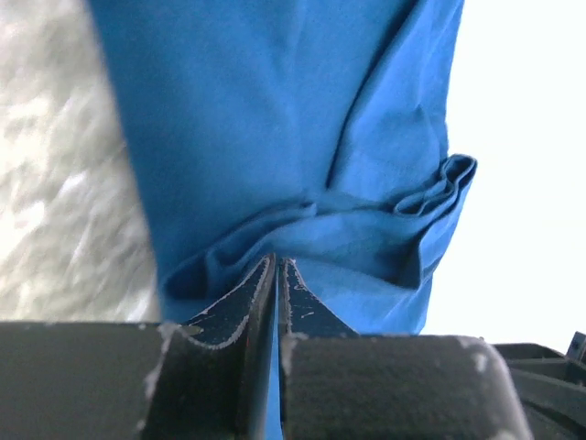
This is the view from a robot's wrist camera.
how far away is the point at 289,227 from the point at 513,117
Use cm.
34.5

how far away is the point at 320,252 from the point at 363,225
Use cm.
3.2

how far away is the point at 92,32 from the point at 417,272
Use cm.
22.5

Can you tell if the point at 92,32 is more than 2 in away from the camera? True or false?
True.

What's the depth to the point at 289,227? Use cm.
17.3

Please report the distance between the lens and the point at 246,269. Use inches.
6.5

